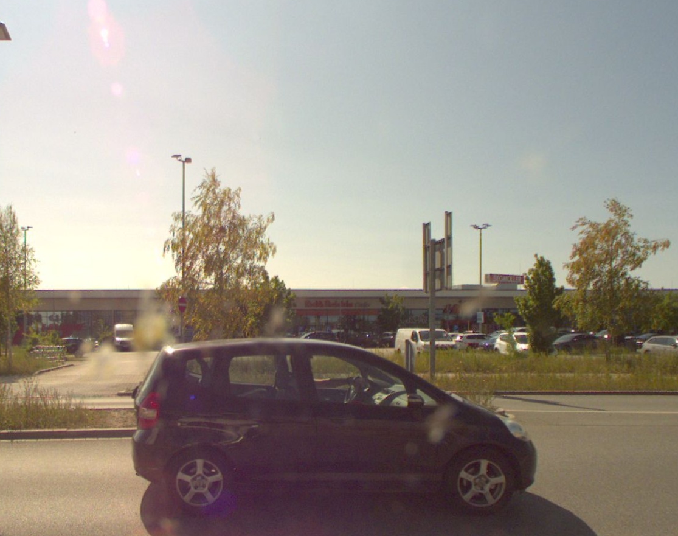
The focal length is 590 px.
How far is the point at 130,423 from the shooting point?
15.7ft

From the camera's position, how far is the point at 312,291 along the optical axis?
67874 millimetres

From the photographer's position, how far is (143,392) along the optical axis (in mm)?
4898

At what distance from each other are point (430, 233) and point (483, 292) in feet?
189

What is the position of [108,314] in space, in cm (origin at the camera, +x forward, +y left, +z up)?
(6371, 2621, -479)

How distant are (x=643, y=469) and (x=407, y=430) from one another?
3.59 metres

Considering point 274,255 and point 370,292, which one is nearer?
point 274,255

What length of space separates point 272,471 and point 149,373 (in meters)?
1.41

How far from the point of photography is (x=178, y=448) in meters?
4.85

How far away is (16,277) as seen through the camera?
70.3 feet

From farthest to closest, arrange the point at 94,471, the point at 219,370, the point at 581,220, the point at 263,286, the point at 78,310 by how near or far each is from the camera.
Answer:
the point at 78,310 → the point at 581,220 → the point at 263,286 → the point at 219,370 → the point at 94,471

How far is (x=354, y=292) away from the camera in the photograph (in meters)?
69.5

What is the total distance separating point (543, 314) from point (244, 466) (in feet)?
91.7

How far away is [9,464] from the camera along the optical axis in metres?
6.05

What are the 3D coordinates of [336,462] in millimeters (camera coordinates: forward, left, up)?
(5141, 33, -1659)

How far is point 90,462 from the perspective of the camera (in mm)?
4685

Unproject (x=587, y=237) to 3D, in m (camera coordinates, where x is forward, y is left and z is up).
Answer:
(27.36, -9.30, 1.00)

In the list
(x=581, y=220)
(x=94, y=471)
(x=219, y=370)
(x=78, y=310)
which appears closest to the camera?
(x=94, y=471)

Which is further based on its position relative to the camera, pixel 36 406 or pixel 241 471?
pixel 36 406

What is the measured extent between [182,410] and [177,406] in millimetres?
82

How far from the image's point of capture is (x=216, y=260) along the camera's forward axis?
22.3 metres

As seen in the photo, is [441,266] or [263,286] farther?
[263,286]

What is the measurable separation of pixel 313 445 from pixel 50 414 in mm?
5522
